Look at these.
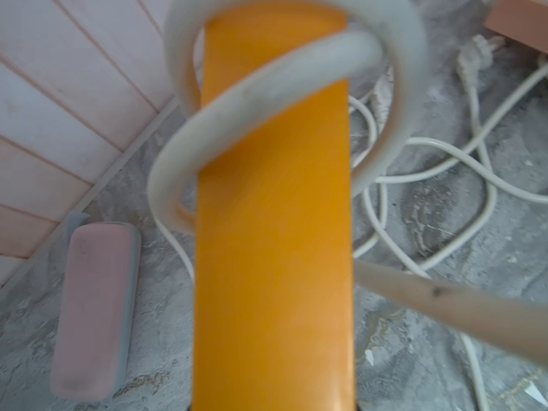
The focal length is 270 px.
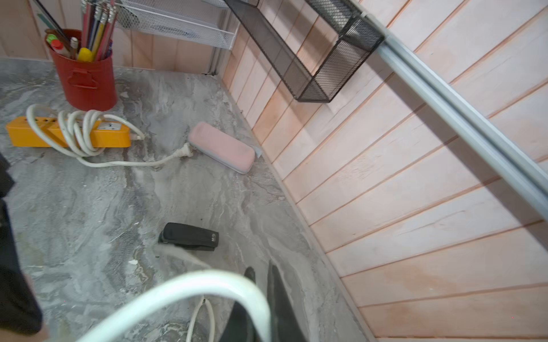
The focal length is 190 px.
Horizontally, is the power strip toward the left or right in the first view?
right
